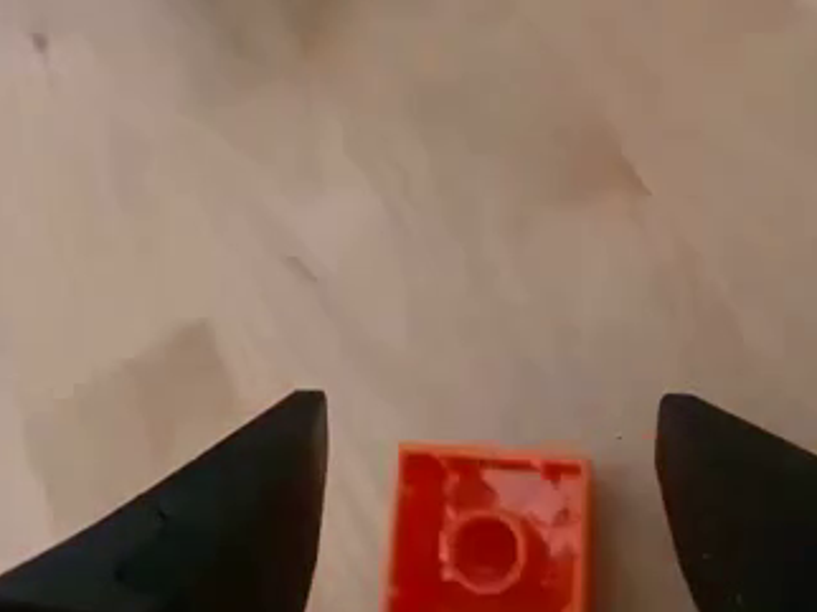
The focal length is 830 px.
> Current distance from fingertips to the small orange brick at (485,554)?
roughly 2.9 centimetres
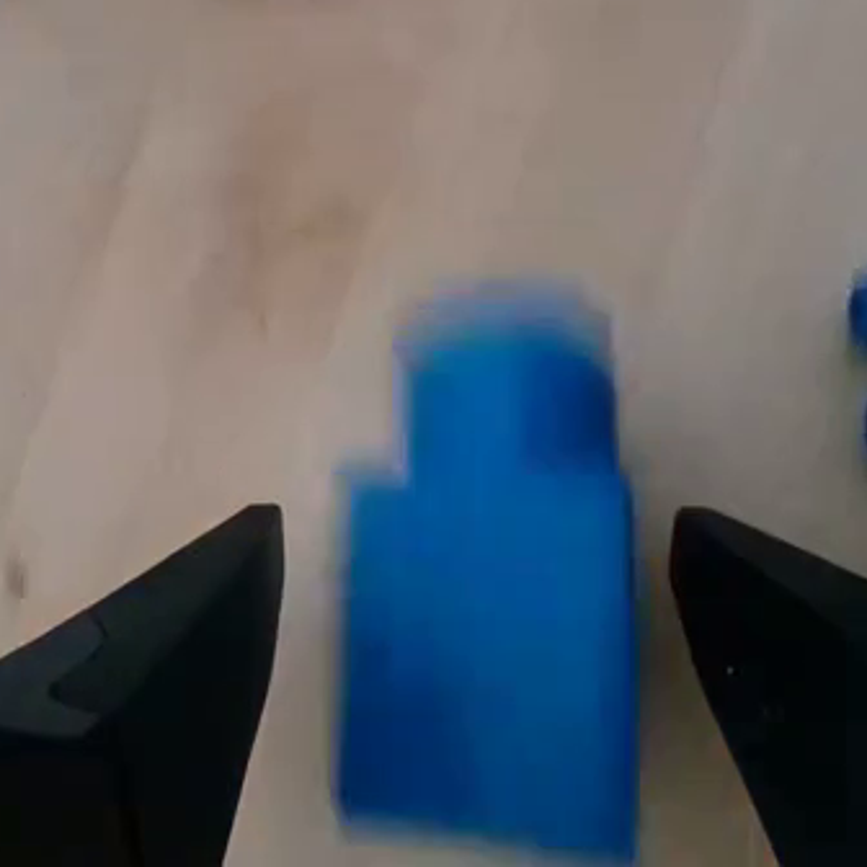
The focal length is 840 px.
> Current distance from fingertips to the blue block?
roughly 1.5 centimetres
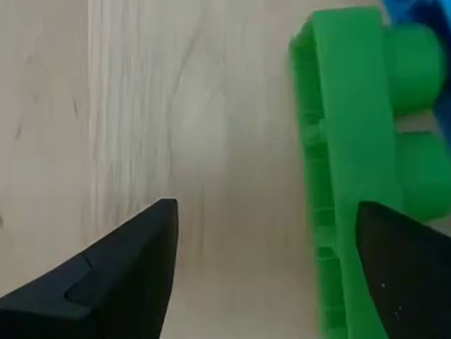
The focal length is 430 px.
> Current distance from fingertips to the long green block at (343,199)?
roughly 1.9 centimetres
